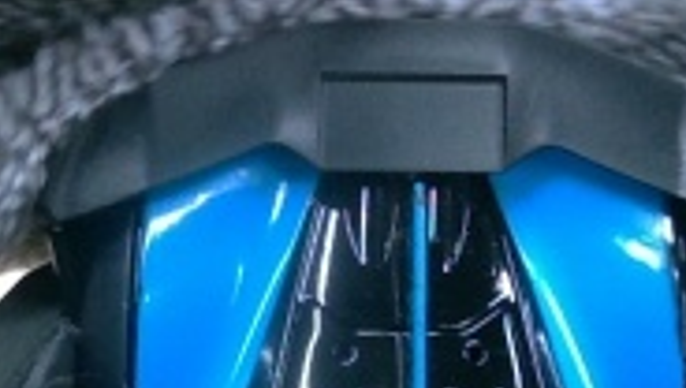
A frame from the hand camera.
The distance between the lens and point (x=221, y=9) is 72 millimetres.
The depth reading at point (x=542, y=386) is 73 millimetres.
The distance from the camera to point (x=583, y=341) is 74 millimetres.
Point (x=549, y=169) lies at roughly 74 millimetres from the camera.
